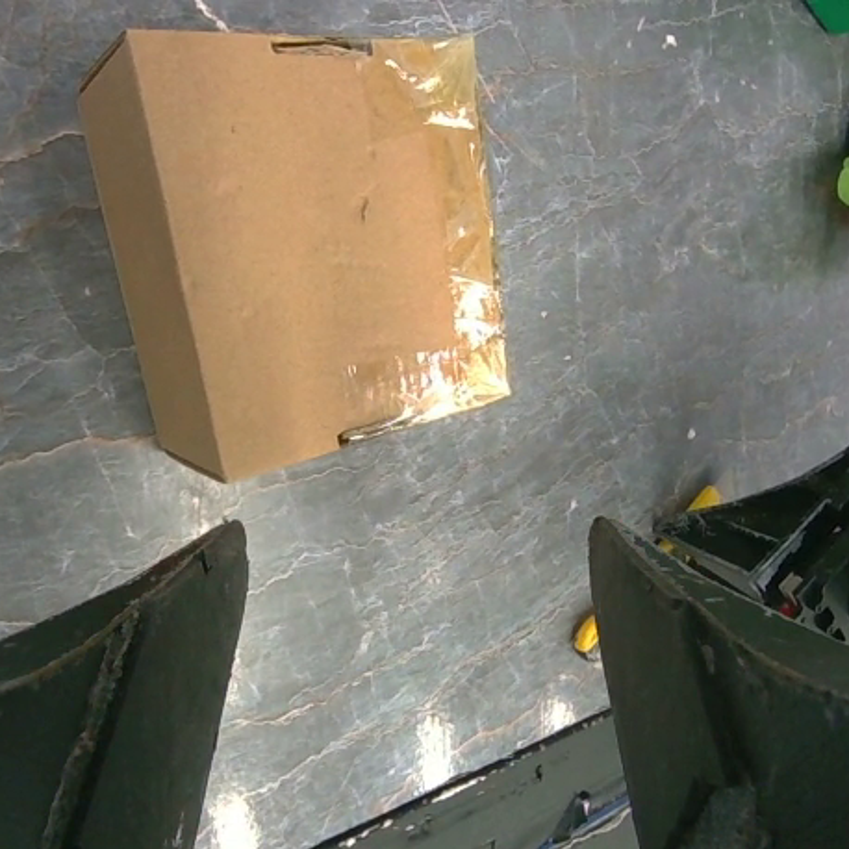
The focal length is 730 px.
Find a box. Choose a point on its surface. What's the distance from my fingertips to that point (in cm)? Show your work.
Where the fingertips would meet: at (415, 542), depth: about 14.9 cm
Box: at (293, 193), depth: about 19.1 cm
Ahead = object depth - fingertip depth = 19.1 - 14.9 = 4.2 cm
Right of the fingertips: about -3.3 cm
Down from the fingertips: about -8.6 cm
Total distance = sqrt(ahead^2 + right^2 + down^2) = sqrt(4.2^2 + (-3.3)^2 + (-8.6)^2) = 10.1 cm
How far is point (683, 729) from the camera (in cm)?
9.5
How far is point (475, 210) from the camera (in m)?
0.226
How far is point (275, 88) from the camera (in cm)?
18.5
